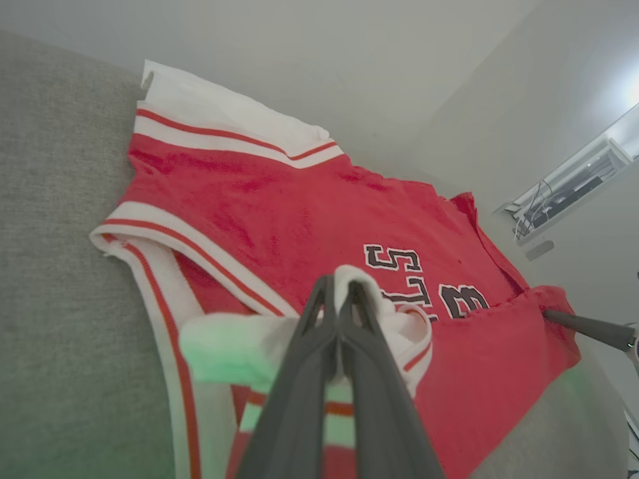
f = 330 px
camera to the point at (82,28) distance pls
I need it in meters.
Estimated at 0.313 m.
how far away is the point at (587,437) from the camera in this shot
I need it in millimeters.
It's about 314 mm away.
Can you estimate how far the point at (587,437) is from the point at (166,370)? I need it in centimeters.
It comes to 41.2 cm.
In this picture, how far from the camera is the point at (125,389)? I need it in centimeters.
Its depth is about 13.3 cm.
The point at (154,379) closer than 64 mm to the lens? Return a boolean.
false
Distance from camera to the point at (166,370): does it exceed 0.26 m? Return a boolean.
false
